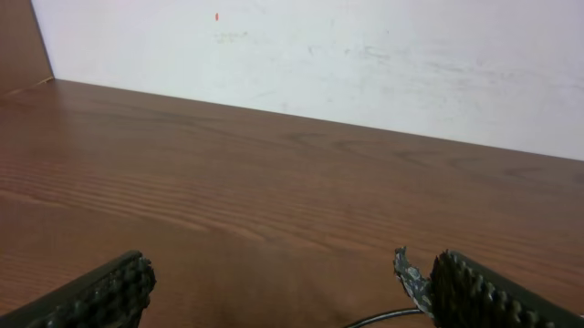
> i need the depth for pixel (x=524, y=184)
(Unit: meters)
0.494m
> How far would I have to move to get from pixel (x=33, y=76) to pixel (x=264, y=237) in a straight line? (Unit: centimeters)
58.2cm
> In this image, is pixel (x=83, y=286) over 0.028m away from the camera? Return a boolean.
true
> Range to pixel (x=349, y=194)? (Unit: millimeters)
407mm
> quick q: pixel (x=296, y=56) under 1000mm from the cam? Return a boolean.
true
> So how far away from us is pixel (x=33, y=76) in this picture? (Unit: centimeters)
56.2cm
